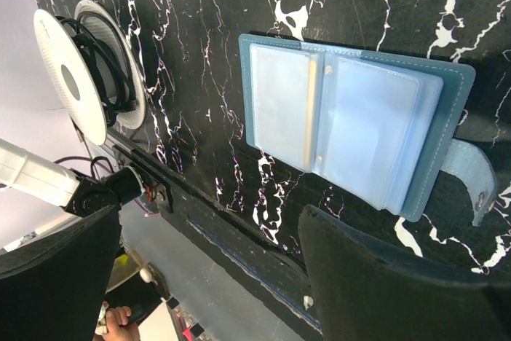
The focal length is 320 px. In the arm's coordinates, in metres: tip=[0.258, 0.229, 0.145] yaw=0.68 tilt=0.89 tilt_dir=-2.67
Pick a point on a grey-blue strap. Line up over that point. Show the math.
Grey-blue strap: at (465, 162)
Going straight down, the gripper lands at: (349, 119)
Offset right in the picture ≈ 0.067 m
Offset up in the picture ≈ 0.002 m
Picture right, in the arm's axes = (cos(yaw), sin(yaw)) = (cos(0.68), sin(0.68)) = (0.778, 0.629)
Picture up, in the arm's axes = (-sin(yaw), cos(yaw)) = (-0.629, 0.778)
Move = offset right * picture right + offset up * picture up = 0.067 * (0.778, 0.629) + 0.002 * (-0.629, 0.778) = (0.051, 0.044) m
New position = tip + move = (0.258, 0.229) + (0.051, 0.044) = (0.309, 0.273) m
Length of the move = sqrt(0.051^2 + 0.044^2) = 0.067 m
Lined up already (within 0.02 m)? 0.067 >= 0.02, so no
